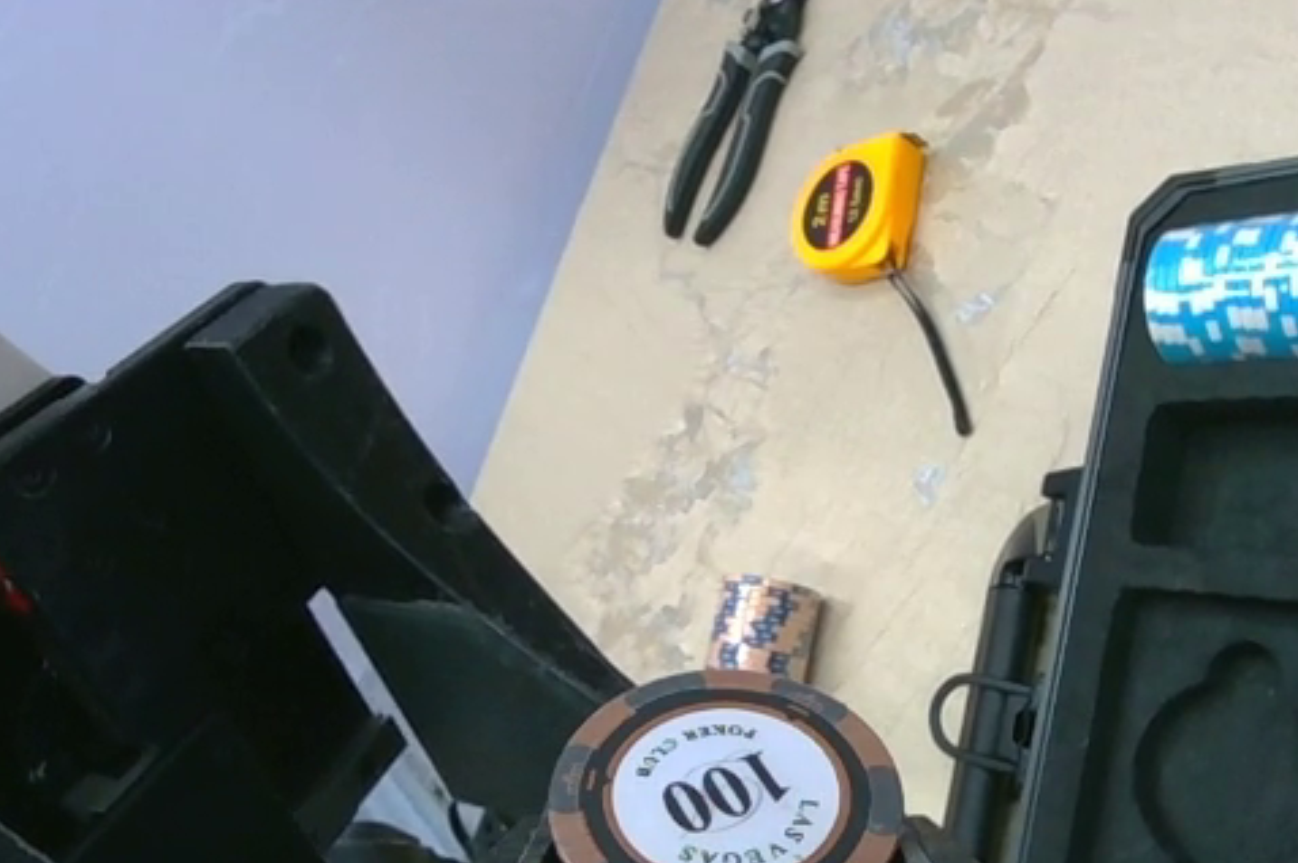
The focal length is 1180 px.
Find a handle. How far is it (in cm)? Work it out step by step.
Pixel: (780, 55)
Opposite edges: (711, 242), (784, 41)
Span in pixels = √((784 − 711)² + (242 − 41)²) = 214 px
Actual span ≈ 10.2 cm
Distance = focal length × actual span ÷ span in pixels = 1180 × 10.2 ÷ 214 = 56.2 cm
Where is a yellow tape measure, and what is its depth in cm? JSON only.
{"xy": [859, 202], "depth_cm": 48.7}
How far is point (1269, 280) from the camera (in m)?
0.295
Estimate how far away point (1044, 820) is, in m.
0.326
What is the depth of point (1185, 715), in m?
0.323
